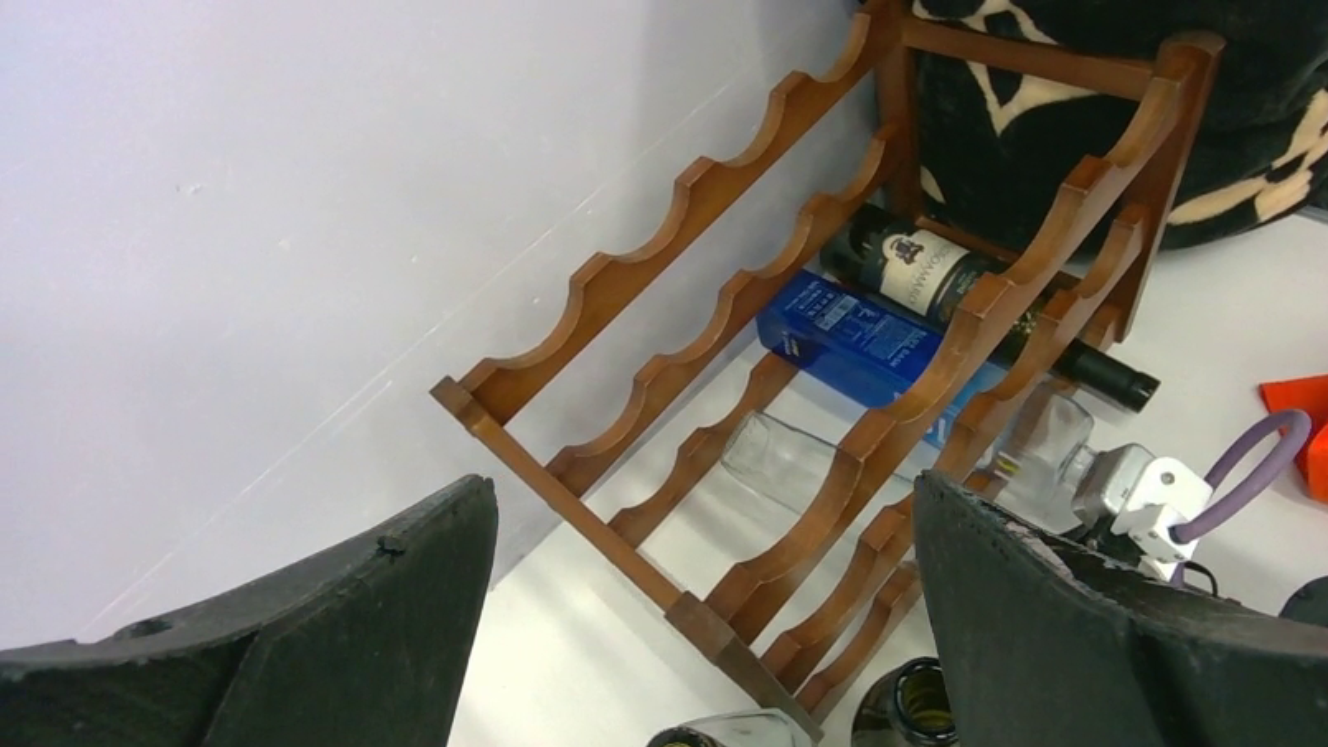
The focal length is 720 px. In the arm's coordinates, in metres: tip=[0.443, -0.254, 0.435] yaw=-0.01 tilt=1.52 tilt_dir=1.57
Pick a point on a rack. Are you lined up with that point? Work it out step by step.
Rack: pixel (1119, 182)
Spot straight below the gripper: (854, 720)
Offset right in the image ≈ 0.187 m
Offset up in the image ≈ 0.255 m
Image right, in the arm's axes = (cos(yaw), sin(yaw)) = (cos(-0.01), sin(-0.01)) = (1.000, -0.010)
Image up, in the arm's axes = (-sin(yaw), cos(yaw)) = (0.010, 1.000)
Move = offset right · image right + offset up · image up = 0.187 · (1.000, -0.010) + 0.255 · (0.010, 1.000) = (0.190, 0.253) m
New position = tip + move = (0.443, -0.254) + (0.190, 0.253) = (0.633, -0.001) m
Distance to move = √(0.190² + 0.253²) = 0.316 m
Lined up (within 0.02 m)? 0.316 ≥ 0.02, so no
